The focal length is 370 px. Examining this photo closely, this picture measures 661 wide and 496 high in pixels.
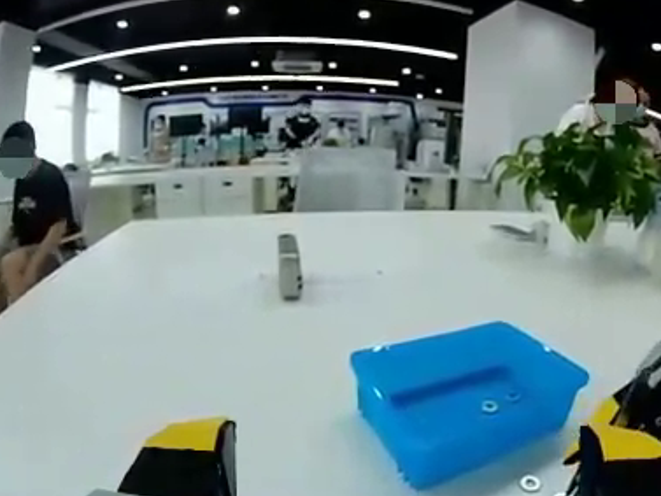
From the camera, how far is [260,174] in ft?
8.78

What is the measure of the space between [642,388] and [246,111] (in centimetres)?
545.4

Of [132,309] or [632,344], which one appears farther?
[132,309]

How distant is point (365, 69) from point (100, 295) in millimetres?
5008

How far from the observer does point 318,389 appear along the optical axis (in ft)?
1.09

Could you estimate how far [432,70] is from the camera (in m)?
4.59

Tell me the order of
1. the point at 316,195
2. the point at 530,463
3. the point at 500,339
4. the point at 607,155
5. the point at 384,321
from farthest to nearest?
the point at 316,195 > the point at 607,155 > the point at 384,321 > the point at 500,339 > the point at 530,463

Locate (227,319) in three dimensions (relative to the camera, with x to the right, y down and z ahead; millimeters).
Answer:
(-138, 92, 469)

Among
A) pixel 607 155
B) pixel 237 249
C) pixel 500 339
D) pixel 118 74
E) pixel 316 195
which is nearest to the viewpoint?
pixel 500 339

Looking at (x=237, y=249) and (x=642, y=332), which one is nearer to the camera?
(x=642, y=332)

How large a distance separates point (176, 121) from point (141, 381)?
532.2 cm

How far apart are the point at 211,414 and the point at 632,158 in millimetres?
810

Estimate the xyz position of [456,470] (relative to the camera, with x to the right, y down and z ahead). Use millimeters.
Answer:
(79, 154, 211)

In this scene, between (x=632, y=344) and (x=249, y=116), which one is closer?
(x=632, y=344)

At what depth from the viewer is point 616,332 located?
38.1cm

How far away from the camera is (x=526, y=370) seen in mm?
302

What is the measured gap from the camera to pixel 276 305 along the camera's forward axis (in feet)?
1.68

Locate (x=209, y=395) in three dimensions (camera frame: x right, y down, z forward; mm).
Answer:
(-120, 136, 319)

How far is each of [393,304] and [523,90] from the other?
9.663ft

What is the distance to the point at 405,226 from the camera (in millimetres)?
970

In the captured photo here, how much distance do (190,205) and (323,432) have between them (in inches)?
101.18

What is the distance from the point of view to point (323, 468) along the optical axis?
237mm

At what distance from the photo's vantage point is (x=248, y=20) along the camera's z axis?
3.95m
